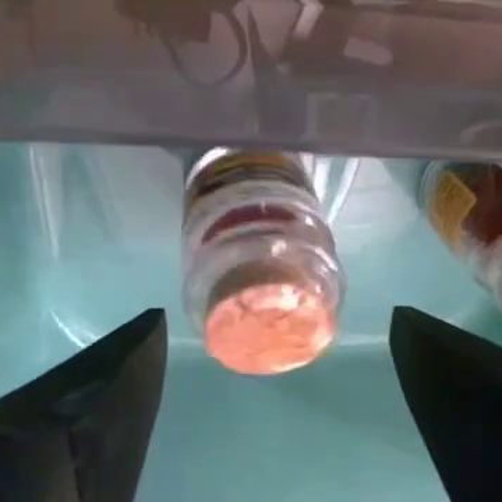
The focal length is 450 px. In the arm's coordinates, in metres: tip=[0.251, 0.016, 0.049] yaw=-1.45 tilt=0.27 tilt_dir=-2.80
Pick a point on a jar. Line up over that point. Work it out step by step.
Jar: at (262, 274)
Where the gripper would land: (281, 328)
Gap right in the image ≈ -0.006 m
Gap up in the image ≈ 0.023 m
Image right, in the arm's axes = (cos(yaw), sin(yaw)) = (cos(-1.45), sin(-1.45)) = (0.121, -0.993)
Image up, in the arm's axes = (-sin(yaw), cos(yaw)) = (0.993, 0.121)
Move = gap right · image right + gap up · image up = -0.006 · (0.121, -0.993) + 0.023 · (0.993, 0.121) = (0.022, 0.009) m
Goal = tip + move = (0.251, 0.016) + (0.022, 0.009) = (0.273, 0.025) m
Length of the move = √(0.022² + 0.009²) = 0.024 m
Lined up before moving (within 0.02 m)? 0.024 ≥ 0.02, so no
